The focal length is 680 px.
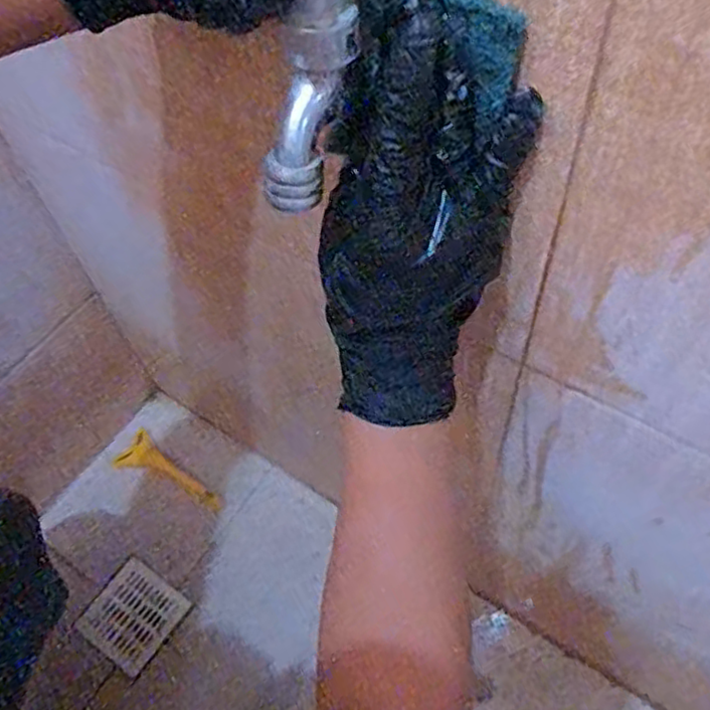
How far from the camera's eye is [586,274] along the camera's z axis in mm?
309

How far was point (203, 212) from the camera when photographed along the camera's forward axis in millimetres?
772

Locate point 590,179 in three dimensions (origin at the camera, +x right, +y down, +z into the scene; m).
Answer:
(0.093, -0.069, 0.269)

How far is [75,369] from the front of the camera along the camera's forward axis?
2.476 ft

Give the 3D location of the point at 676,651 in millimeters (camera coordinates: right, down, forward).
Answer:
(268, 247, 569)

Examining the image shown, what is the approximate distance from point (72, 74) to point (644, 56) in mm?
491

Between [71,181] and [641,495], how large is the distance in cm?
55.9

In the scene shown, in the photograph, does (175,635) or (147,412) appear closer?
(175,635)

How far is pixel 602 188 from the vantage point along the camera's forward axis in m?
0.269

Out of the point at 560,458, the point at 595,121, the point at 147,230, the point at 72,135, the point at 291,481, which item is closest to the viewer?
the point at 595,121

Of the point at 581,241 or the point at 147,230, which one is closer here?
the point at 581,241

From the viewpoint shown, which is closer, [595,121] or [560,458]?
[595,121]

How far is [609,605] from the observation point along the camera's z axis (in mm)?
577

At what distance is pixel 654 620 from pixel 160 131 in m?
0.622

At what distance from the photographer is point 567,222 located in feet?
0.957

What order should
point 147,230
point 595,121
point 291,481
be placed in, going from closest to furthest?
point 595,121 < point 147,230 < point 291,481

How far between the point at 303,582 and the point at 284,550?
4.5 centimetres

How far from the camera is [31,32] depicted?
0.261 metres

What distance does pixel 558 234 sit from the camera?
0.984 ft

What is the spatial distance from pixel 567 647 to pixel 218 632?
37.5cm

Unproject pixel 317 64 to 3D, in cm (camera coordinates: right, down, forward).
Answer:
(-1.3, -9.8, 23.0)

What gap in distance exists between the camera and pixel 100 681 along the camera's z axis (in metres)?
0.734

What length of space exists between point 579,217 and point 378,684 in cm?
59.2
